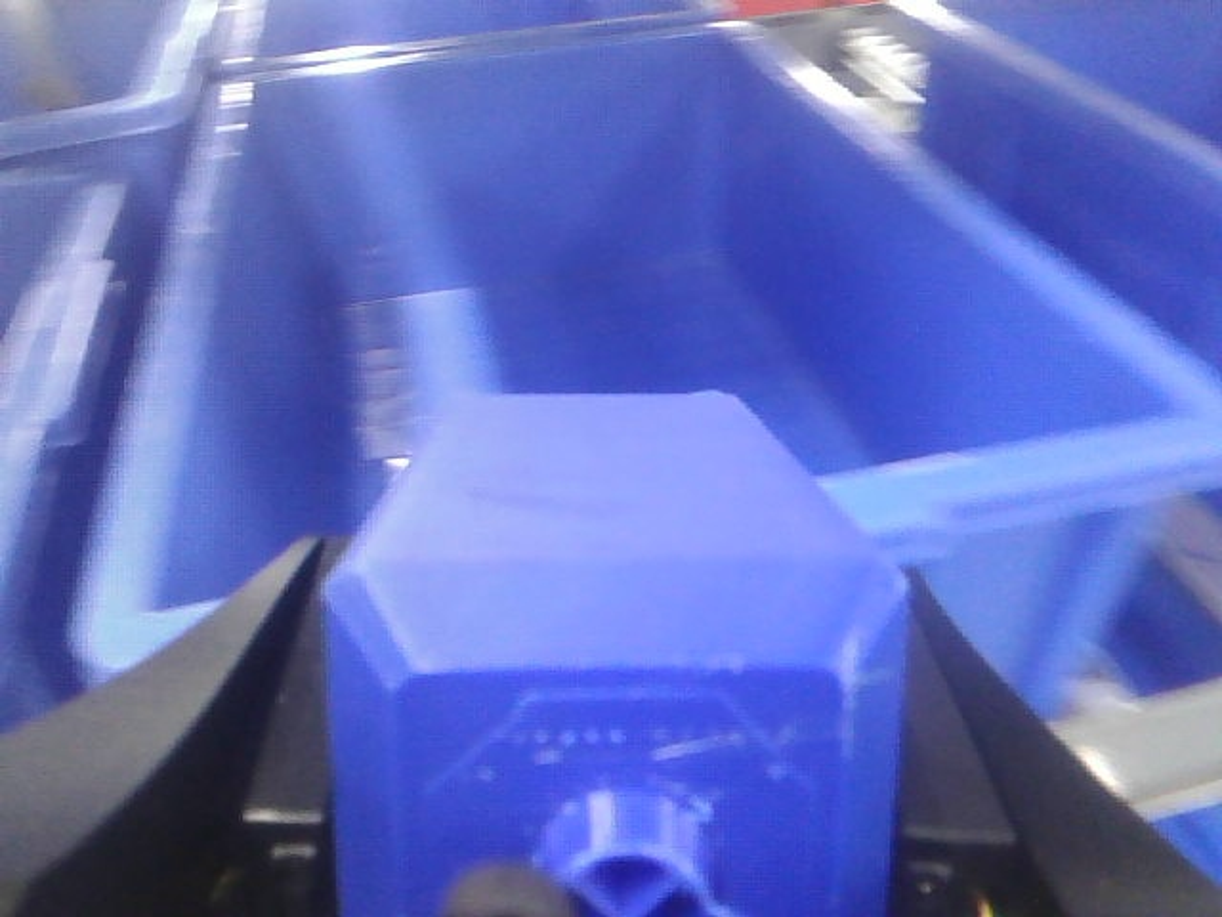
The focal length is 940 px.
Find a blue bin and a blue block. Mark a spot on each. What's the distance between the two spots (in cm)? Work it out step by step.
Blue bin: at (652, 211), depth: about 71.3 cm
Blue block: at (617, 639), depth: about 6.7 cm
Gap across the image: about 17.7 cm
Depth gap = 71.3 - 6.7 = 64.6 cm
Distance = sqrt(gap across the image^2 + depth gap^2) = sqrt(17.7^2 + 64.6^2) = 67.0 cm
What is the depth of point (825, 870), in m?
0.070
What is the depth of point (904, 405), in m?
0.477
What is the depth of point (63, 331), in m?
0.397
